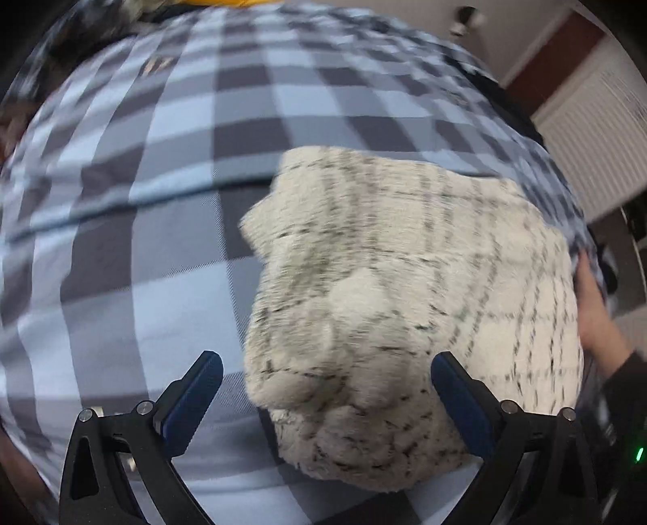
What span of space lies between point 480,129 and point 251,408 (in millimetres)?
585

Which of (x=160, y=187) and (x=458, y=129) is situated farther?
(x=458, y=129)

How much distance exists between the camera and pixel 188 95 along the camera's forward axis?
224 mm

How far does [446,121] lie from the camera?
340mm

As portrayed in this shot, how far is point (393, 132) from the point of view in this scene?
282 millimetres

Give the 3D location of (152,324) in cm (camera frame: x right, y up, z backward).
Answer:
(-12.7, -3.3, -14.7)

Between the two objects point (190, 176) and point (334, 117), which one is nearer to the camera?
point (190, 176)

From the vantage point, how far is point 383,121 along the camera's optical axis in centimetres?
28.5

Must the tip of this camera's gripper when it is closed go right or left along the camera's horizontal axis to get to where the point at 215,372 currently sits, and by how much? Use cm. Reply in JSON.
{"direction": "left", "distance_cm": 4.7}

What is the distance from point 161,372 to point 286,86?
1.187 ft

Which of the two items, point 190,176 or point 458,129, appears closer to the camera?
point 190,176

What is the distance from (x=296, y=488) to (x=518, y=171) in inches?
23.53

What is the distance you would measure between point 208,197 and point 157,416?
0.600ft

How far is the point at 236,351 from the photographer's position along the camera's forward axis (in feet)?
0.52

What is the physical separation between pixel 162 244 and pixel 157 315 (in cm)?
5.8

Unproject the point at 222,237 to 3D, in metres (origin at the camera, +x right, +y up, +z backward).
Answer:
(-0.082, 0.033, -0.182)

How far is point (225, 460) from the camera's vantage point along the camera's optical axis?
0.428ft

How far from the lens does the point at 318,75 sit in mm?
296

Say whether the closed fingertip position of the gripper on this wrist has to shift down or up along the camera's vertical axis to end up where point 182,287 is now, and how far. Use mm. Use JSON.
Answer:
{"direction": "up", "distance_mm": 28}

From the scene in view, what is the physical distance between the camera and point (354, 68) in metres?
0.33

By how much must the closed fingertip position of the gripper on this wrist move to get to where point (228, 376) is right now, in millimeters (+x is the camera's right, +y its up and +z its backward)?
(-68, -32, -22)

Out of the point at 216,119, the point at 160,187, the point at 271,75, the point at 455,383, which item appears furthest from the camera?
the point at 271,75

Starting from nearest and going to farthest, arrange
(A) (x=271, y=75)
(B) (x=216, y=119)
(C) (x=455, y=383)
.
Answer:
(C) (x=455, y=383) < (B) (x=216, y=119) < (A) (x=271, y=75)

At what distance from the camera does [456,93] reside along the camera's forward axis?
0.41m

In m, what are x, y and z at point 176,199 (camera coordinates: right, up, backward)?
(-0.131, 0.070, -0.181)

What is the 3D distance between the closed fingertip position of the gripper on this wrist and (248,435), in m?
0.09

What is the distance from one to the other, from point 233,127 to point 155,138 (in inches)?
3.60
